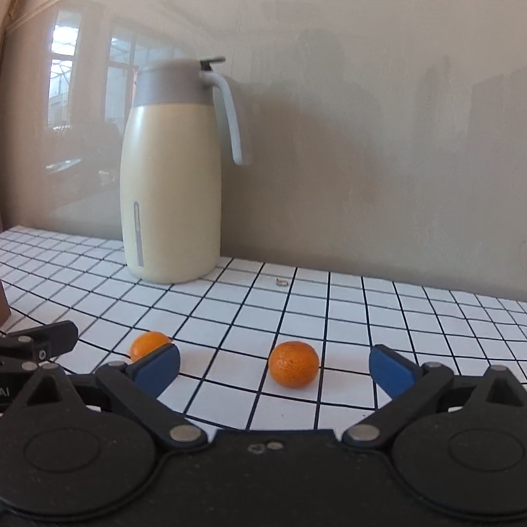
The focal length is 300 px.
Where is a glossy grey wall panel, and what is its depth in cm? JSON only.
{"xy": [384, 142], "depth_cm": 36.1}
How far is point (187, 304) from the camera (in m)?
0.327
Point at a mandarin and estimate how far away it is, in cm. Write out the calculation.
Position in the image: (293, 364)
Edges: (268, 359), (319, 370)
Size in pixels = √((319 - 268)² + (370 - 359)²) = 52 px
Actual size ≈ 3.9 cm
Depth = focal length · actual size / size in pixels = 300 · 3.9 / 52 = 22.5 cm
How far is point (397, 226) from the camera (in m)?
0.403
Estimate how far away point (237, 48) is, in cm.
33.9
